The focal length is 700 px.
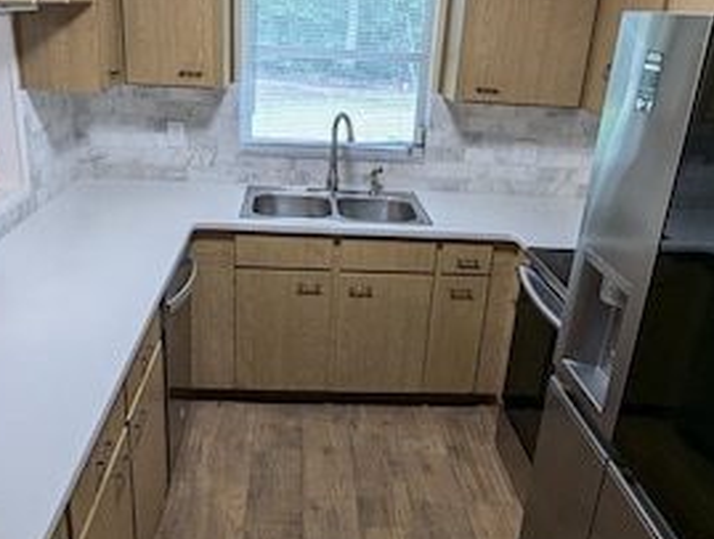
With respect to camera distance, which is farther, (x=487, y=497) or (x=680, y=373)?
(x=487, y=497)

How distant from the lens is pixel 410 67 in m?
3.49

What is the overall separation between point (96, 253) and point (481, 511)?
1.71m

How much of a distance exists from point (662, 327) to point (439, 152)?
2259 mm

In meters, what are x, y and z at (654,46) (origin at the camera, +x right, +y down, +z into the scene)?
(0.61, -0.46, 1.46)

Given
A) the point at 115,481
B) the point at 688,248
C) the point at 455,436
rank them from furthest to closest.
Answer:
the point at 455,436
the point at 115,481
the point at 688,248

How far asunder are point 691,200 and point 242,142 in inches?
97.3

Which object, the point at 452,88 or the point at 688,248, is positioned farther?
the point at 452,88

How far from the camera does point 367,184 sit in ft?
11.6

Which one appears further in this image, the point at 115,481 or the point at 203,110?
the point at 203,110

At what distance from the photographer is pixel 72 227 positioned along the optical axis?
2683 millimetres

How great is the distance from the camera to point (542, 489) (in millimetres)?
1980

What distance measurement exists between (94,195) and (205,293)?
69cm

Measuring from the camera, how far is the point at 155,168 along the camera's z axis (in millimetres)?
3415

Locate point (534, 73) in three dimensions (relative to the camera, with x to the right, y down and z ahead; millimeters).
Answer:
(794, -881, 3180)

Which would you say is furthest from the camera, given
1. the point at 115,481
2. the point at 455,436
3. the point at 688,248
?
the point at 455,436

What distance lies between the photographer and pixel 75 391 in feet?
5.10

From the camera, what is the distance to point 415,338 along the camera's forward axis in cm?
315

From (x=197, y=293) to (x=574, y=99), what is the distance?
75.4 inches

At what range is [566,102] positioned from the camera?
3.24 meters

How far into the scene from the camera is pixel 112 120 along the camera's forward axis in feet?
10.9

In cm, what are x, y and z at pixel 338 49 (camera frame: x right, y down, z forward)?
(-10, -106, 341)

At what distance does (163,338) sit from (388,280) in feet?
3.58
